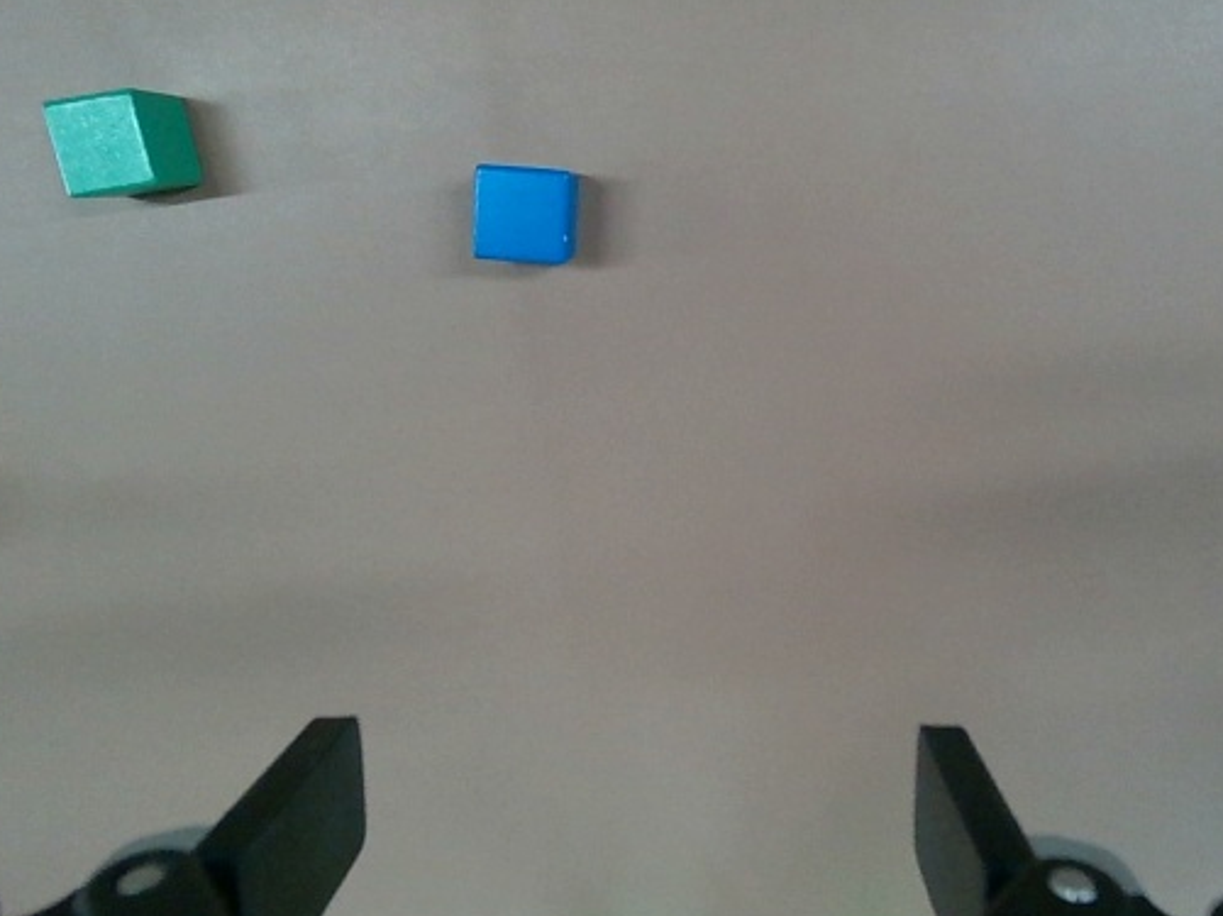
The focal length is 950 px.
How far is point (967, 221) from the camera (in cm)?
54.7
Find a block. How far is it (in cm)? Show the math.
Pixel: (123, 142)
Endpoints: (115, 92), (131, 193)
Apparent size = √((131 − 115)² + (193 − 92)²) = 102 px
True size ≈ 5.1 cm
Distance = focal length × true size / apparent size = 950 × 5.1 / 102 = 47.5 cm
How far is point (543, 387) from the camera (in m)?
0.567
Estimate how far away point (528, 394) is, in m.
0.568
